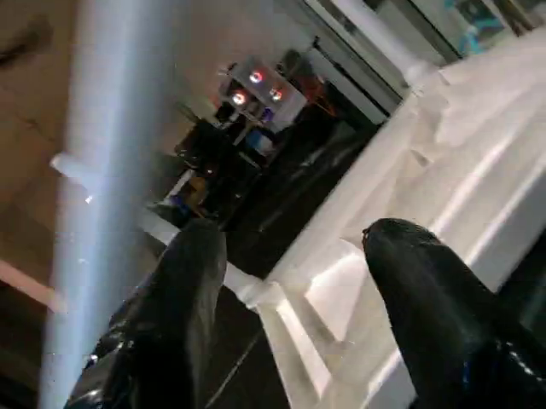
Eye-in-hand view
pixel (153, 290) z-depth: 7 cm
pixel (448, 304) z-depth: 7 cm
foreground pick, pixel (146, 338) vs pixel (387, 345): pixel (146, 338)
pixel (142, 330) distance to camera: 6 cm
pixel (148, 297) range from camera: 7 cm
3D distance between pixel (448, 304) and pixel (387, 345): 23 cm
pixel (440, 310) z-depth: 7 cm
